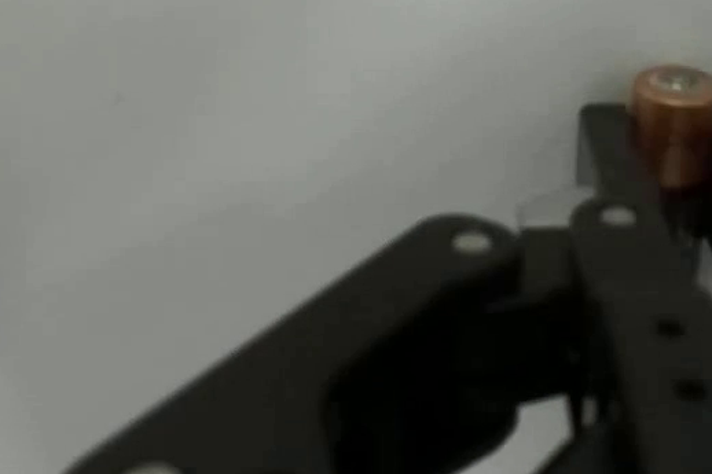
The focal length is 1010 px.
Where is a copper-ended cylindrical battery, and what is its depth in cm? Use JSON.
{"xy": [675, 129], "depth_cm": 15.3}
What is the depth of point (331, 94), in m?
0.163
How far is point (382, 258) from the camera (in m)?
0.116
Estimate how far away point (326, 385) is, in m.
0.094
